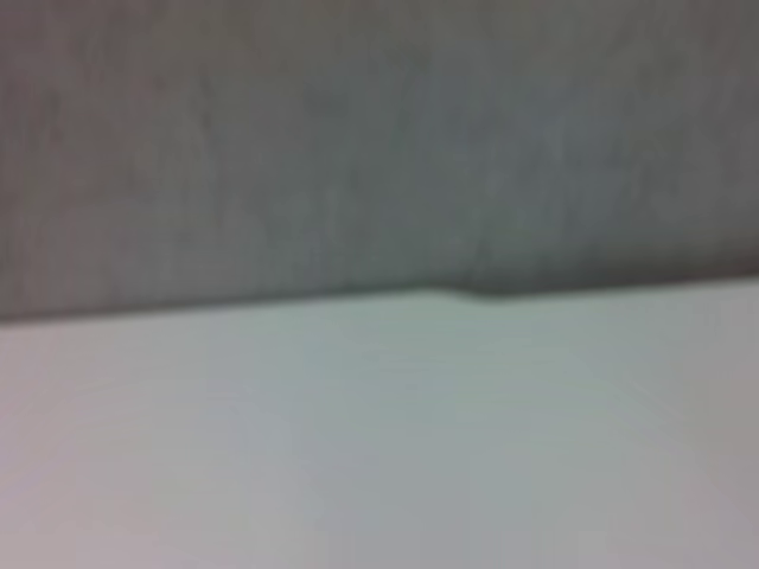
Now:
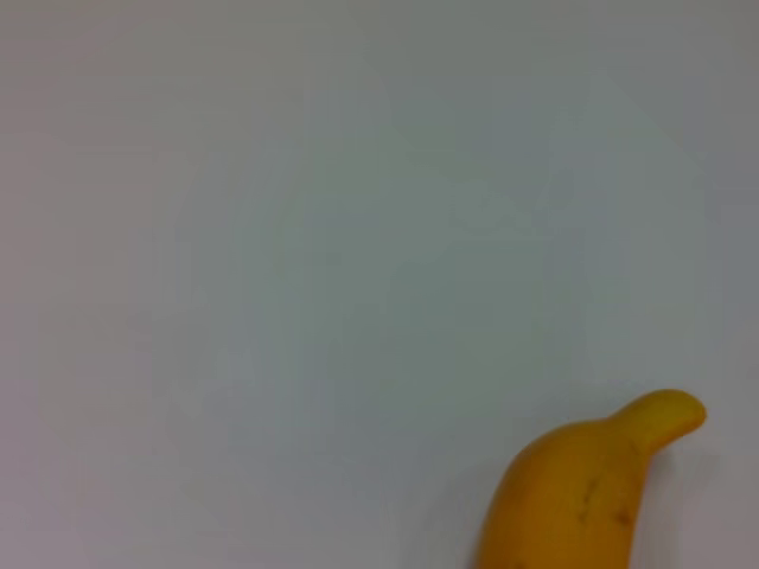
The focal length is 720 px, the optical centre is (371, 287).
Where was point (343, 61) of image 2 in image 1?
[294, 408]
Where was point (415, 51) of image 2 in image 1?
[353, 392]
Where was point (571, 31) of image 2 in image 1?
[473, 359]
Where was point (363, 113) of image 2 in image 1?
[318, 453]
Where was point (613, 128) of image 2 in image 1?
[524, 439]
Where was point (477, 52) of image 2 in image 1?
[403, 386]
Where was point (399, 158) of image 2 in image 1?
[355, 491]
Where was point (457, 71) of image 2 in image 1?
[390, 405]
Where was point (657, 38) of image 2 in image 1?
[541, 357]
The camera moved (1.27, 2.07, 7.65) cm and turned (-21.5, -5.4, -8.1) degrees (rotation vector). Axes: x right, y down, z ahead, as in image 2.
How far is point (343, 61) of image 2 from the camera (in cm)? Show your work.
In image 1: (294, 408)
Lens distortion: small
Without the rotation = (294, 408) rotated by (21.5, 5.4, 8.1) degrees = (365, 128)
Disparity in y = 128 - 61 = 67 px
Pixels from centre = 128 - 287 = -159 px
Depth = (focal length * move down - pixels from centre * move ahead) / disparity = (720 * 2.07 - (-159) * 7.65) / 67 = (1490.4 - (-1216.35)) / 67 = 2706.75 / 67 = 40.4 cm
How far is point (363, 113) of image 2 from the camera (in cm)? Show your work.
In image 1: (318, 453)
Lens distortion: small
Without the rotation = (318, 453) rotated by (21.5, 5.4, 8.1) degrees = (383, 176)
Disparity in y = 176 - 113 = 63 px
Pixels from centre = 176 - 287 = -111 px
Depth = (focal length * move down - pixels from centre * move ahead) / disparity = (720 * 2.07 - (-111) * 7.65) / 63 = (1490.4 - (-849.15)) / 63 = 2339.55 / 63 = 37.1 cm
